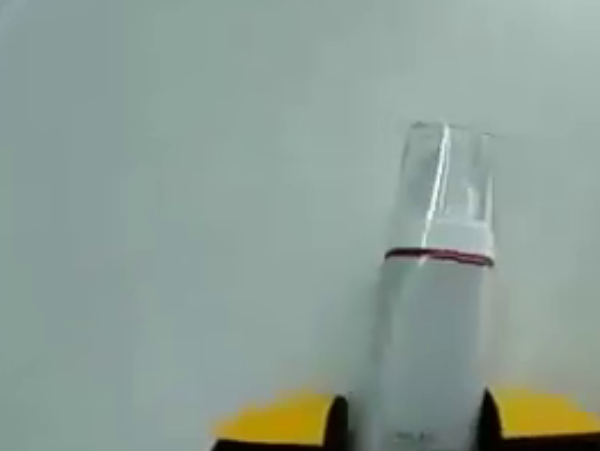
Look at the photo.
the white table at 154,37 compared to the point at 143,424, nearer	point at 143,424
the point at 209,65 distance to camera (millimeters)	191
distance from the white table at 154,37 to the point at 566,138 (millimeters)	181
